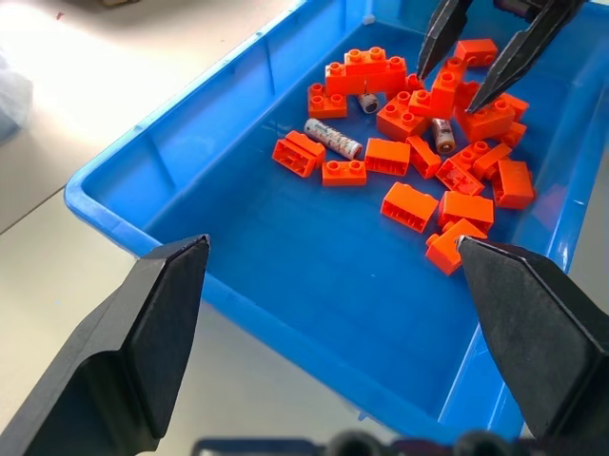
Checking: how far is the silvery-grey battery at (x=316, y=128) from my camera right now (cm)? Looks like 26.9 cm.
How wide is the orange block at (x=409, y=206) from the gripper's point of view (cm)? My estimate is 2.9 cm.
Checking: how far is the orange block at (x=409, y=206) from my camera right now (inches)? The depth is 8.9 in.
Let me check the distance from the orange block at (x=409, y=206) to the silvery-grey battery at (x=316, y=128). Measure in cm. It comes to 9.0 cm.
